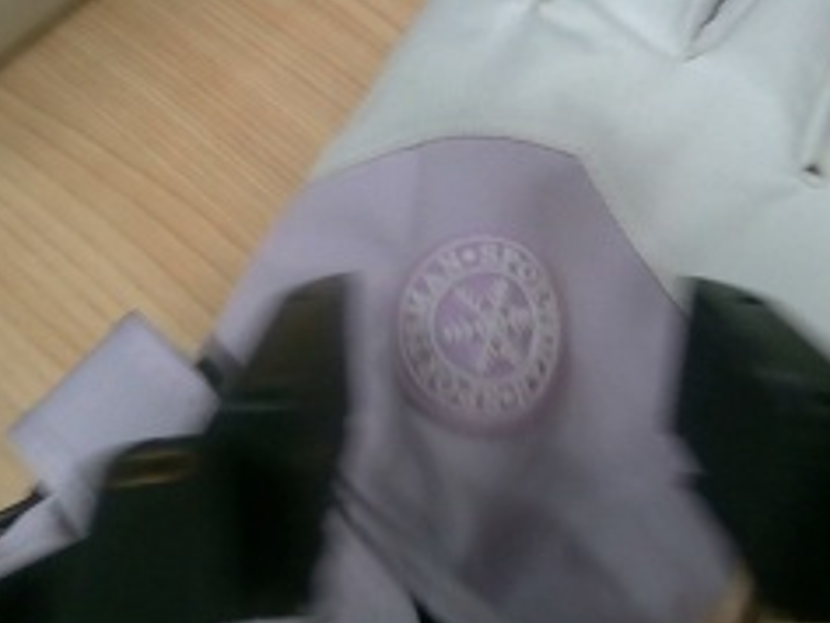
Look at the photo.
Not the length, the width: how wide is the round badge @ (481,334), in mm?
20 mm
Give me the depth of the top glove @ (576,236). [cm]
9.9 cm
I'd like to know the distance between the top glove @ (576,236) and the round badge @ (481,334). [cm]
1.8 cm
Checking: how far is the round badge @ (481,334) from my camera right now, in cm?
9.3 cm
